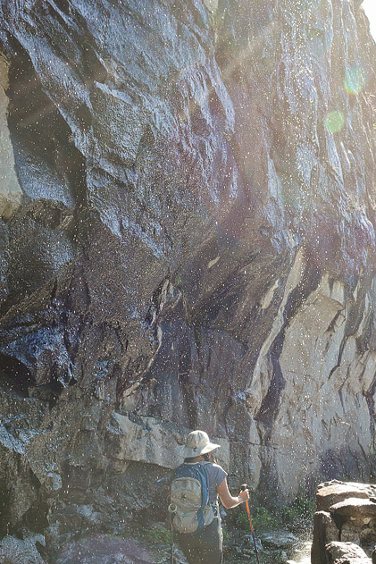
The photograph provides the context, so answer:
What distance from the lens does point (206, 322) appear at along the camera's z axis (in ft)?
36.0

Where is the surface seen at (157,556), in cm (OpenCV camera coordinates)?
(-39, 352, 791)

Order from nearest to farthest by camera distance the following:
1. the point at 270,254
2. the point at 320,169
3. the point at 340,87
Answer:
the point at 270,254
the point at 320,169
the point at 340,87

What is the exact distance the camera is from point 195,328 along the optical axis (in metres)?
10.7

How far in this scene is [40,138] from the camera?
7.50m

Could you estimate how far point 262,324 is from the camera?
12.2 m

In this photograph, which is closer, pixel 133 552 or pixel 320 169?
pixel 133 552

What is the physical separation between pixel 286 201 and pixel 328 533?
766 centimetres

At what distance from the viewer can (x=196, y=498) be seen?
230 inches

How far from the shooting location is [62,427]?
802 centimetres

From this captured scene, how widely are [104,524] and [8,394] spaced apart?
91.3 inches

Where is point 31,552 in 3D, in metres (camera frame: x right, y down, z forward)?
(-1.68, 2.93, 6.78)

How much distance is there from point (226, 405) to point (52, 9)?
700 centimetres

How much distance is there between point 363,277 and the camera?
1583 cm

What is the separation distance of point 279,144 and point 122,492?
23.7ft

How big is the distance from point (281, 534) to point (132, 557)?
133 inches

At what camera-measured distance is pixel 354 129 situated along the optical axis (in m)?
16.8

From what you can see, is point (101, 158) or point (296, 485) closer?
point (101, 158)

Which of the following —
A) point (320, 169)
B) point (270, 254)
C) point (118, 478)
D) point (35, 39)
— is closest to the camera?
point (35, 39)

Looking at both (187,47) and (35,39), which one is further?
(187,47)

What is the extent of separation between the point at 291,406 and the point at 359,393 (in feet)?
14.4

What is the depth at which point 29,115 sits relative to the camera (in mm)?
7315

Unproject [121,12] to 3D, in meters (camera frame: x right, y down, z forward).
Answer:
(-0.85, -3.47, 8.27)
